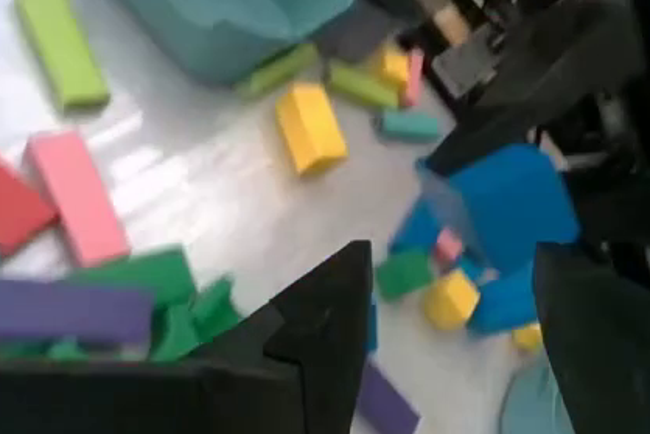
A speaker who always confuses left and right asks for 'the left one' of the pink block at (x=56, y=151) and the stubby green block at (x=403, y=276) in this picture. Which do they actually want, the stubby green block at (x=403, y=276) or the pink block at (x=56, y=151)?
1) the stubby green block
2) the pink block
1) the stubby green block
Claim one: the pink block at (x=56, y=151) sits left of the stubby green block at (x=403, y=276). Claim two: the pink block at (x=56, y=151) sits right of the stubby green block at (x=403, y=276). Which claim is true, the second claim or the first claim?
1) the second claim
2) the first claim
2) the first claim
